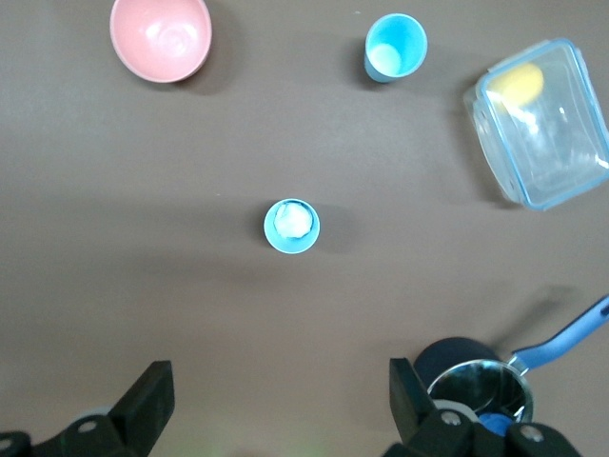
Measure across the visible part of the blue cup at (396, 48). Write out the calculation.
Physical size ≈ 8.6 cm
Opposite edges: (365, 48), (426, 48)
Apparent size = 426 − 365 = 61 px
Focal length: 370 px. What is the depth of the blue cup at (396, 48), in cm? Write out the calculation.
Distance = focal length × physical size / apparent size = 370 × 8.6 / 61 = 52.2 cm
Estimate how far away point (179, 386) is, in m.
0.639
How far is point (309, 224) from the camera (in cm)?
58.2
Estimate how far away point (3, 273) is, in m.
0.608
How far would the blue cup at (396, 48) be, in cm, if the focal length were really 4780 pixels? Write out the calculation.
Distance = focal length × physical size / apparent size = 4780 × 8.6 / 61 = 673.9 cm
